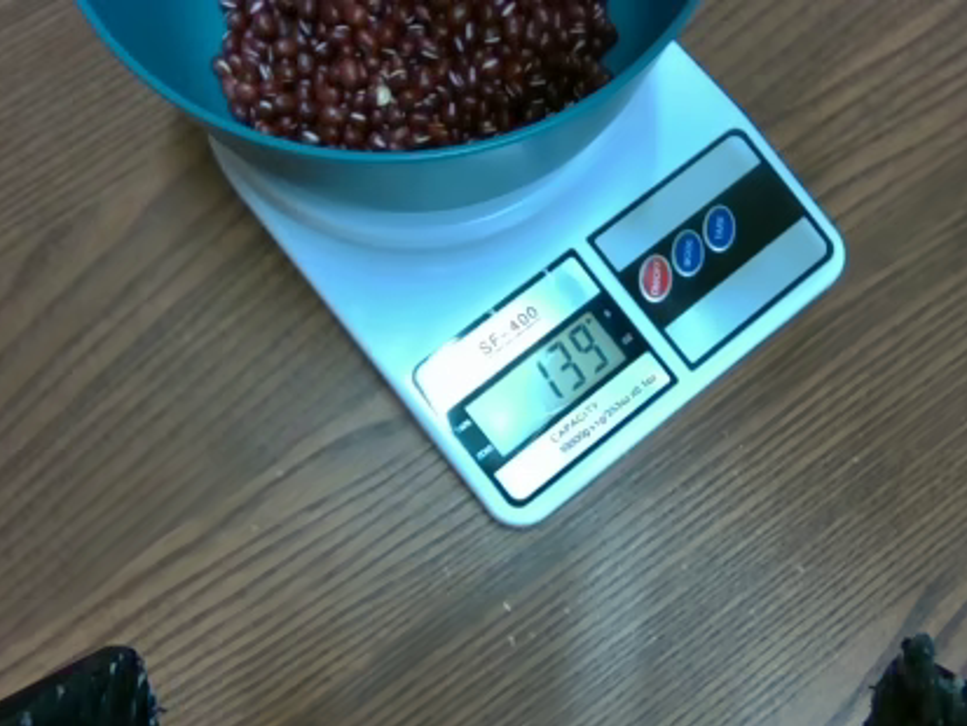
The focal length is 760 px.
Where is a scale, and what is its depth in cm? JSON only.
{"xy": [551, 307], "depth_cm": 24.7}
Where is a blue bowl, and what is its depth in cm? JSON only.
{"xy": [160, 33], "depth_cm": 20.4}
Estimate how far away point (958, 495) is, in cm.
26.0
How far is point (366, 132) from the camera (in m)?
0.220
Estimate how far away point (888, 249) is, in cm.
27.6
